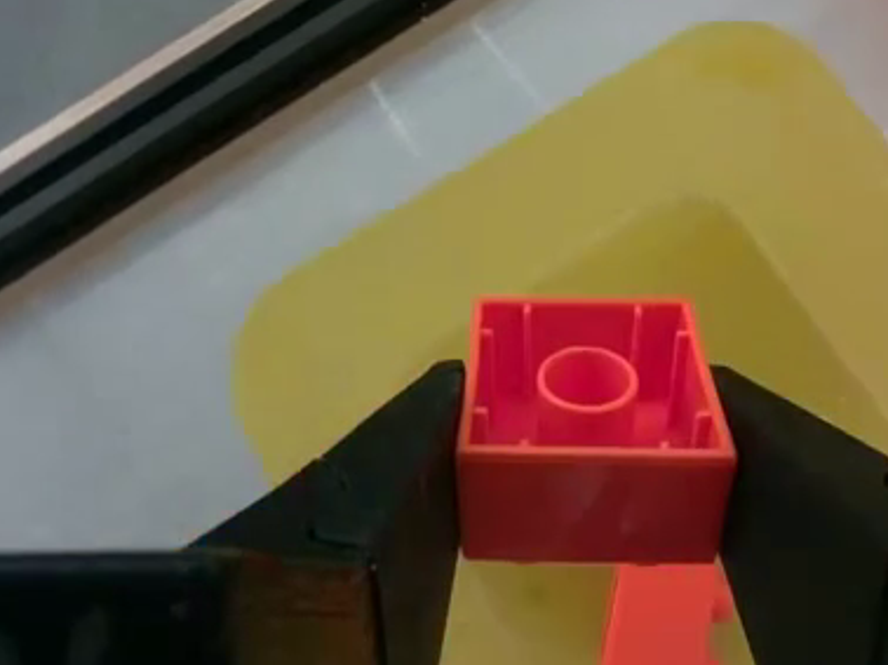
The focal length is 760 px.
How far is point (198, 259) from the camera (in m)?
0.222
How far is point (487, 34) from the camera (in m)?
0.229
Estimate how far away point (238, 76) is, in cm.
21.9
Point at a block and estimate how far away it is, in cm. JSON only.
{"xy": [593, 447], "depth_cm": 8.8}
